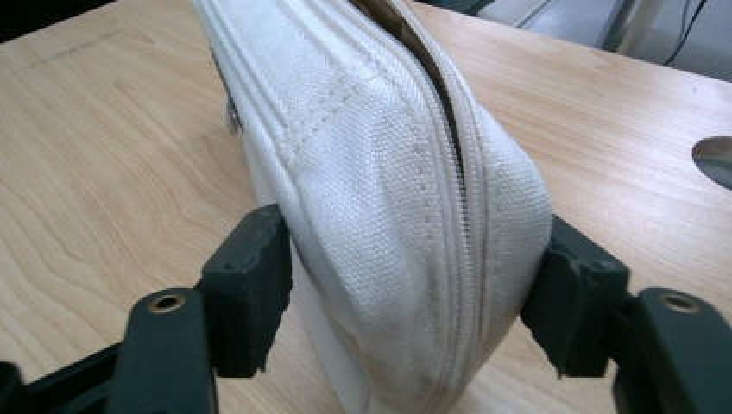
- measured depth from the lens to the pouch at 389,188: 72 mm
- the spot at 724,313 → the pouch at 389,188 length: 168 mm
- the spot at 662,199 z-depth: 190 mm
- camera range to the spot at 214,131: 245 mm
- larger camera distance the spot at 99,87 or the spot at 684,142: The spot at 99,87
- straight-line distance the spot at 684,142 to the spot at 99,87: 404 mm
